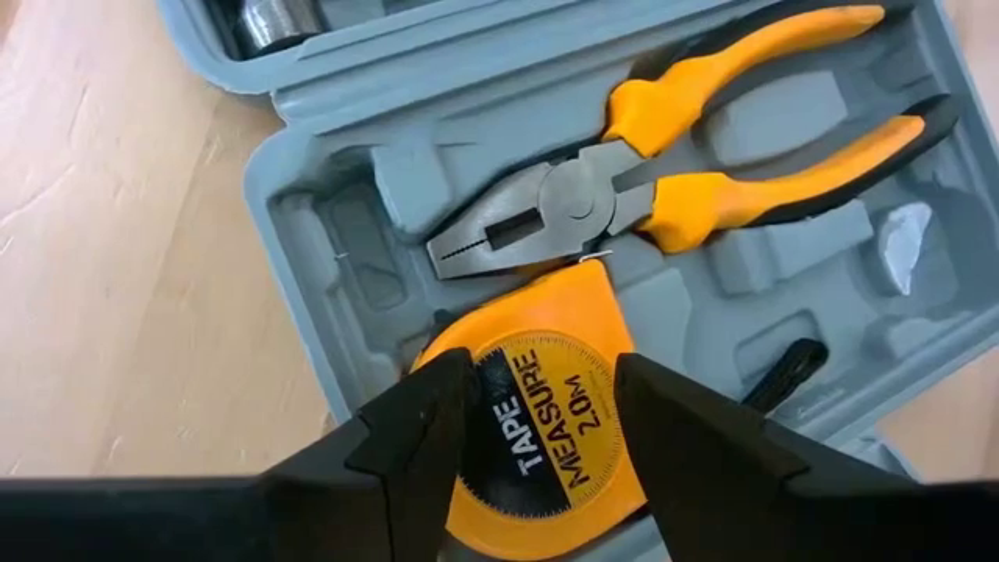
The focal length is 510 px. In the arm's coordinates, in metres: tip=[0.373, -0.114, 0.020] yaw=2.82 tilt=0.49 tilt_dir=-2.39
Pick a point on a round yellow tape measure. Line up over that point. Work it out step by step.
Round yellow tape measure: at (539, 414)
Spot straight below the gripper: (550, 373)
Gap right in the image: about -0.006 m
Gap up in the image: about -0.008 m
Image right, in the arm's axes = (cos(yaw), sin(yaw)) = (cos(2.82), sin(2.82)) = (-0.949, 0.316)
Image up, in the arm's axes = (-sin(yaw), cos(yaw)) = (-0.316, -0.949)
Move = gap right * image right + gap up * image up = -0.006 * (-0.949, 0.316) + (-0.008) * (-0.316, -0.949) = (0.008, 0.006) m
New position = tip + move = (0.373, -0.114) + (0.008, 0.006) = (0.381, -0.108) m
Length of the move = sqrt(0.008^2 + 0.006^2) = 0.010 m
Lined up before the move (within 0.02 m)? 0.010 < 0.02, so yes
